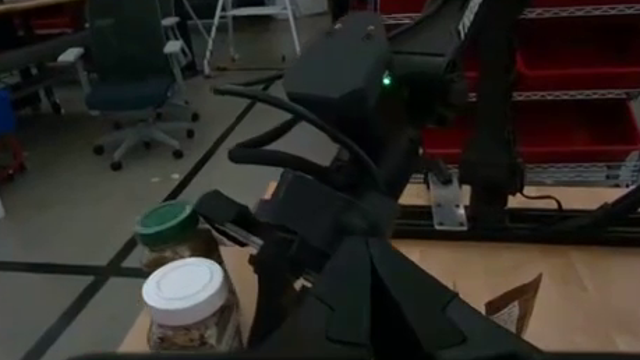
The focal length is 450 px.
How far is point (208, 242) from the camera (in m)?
0.32
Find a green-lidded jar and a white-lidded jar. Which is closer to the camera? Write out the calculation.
Green-lidded jar: pixel (174, 239), depth: about 30.9 cm
White-lidded jar: pixel (190, 300), depth: about 24.1 cm
Compare the depths: 24.1 < 30.9
Closer: white-lidded jar
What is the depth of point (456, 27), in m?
0.36
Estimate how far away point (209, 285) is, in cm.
24.8
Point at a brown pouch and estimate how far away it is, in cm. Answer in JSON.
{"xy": [512, 304], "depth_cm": 42.4}
